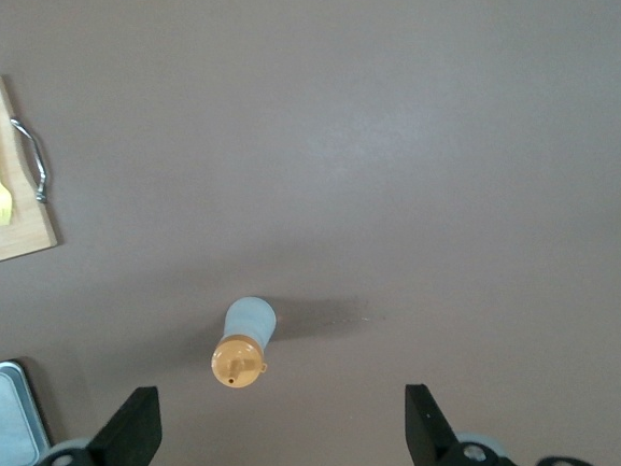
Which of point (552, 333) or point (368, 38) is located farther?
point (552, 333)

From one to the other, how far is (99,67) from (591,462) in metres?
0.913

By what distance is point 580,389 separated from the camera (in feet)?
1.994

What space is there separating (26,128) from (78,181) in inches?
3.79

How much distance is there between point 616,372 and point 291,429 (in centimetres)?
48.8

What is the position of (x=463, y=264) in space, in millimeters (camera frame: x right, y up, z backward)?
(217, -44, -589)

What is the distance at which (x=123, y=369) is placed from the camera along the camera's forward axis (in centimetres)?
60.4

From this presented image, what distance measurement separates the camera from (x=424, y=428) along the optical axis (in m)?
0.122

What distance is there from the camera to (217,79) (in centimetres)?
56.2

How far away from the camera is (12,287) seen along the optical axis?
1.937ft

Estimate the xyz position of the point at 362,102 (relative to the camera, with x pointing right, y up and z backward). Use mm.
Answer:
(70, 176, -565)

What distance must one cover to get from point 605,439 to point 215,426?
58.6 centimetres

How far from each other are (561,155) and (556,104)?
0.226 feet

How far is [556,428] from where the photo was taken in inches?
24.18

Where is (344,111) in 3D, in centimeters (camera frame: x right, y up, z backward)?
(4.7, 16.5, -56.7)

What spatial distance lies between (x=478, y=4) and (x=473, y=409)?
569 millimetres

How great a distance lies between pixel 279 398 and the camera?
609 millimetres

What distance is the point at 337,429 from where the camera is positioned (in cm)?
61.4

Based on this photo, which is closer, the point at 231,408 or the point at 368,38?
the point at 368,38

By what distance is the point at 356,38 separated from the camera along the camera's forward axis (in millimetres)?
557

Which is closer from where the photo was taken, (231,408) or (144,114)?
(144,114)
